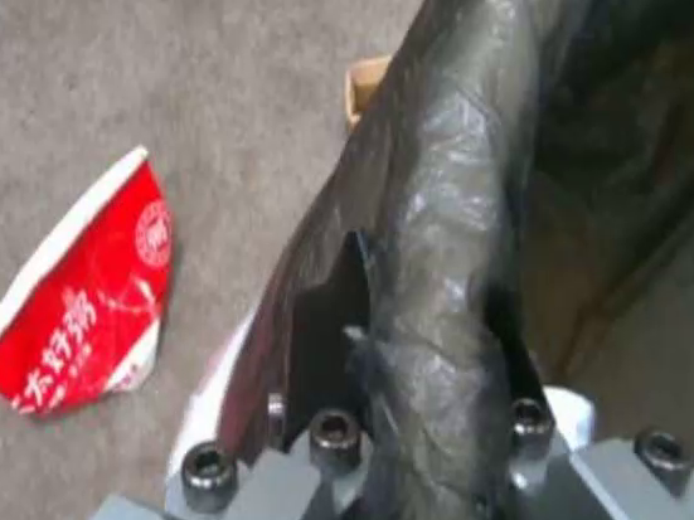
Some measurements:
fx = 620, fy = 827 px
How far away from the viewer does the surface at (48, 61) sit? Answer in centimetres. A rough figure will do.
60 cm

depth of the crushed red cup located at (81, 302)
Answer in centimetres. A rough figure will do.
43 cm

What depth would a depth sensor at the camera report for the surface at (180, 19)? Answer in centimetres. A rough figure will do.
65 cm

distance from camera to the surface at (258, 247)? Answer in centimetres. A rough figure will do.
54 cm

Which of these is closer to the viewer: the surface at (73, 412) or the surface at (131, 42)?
The surface at (73, 412)

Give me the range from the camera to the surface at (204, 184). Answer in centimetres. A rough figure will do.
56 cm

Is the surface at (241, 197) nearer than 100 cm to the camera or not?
Yes

